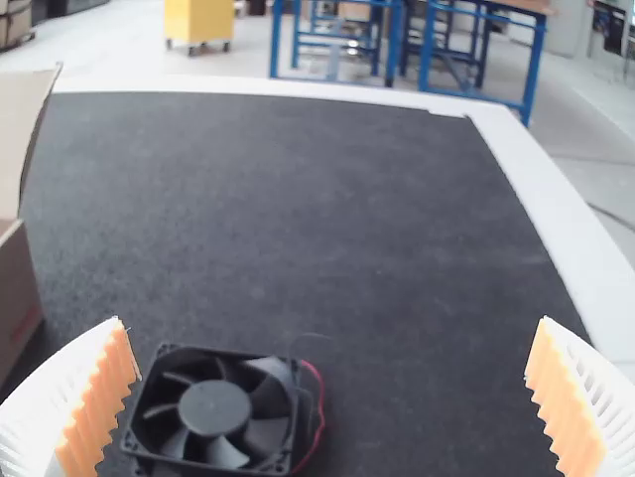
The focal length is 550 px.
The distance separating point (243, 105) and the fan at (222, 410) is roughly 66.1 cm.
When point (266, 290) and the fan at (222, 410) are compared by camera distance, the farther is point (266, 290).
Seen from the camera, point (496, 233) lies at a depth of 56.0 cm.
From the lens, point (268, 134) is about 74.7 cm away.
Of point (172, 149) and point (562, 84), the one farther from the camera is point (562, 84).
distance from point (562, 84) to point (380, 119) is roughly 464.0 cm
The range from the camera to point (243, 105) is 85.9 cm.
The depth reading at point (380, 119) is 84.9 cm.
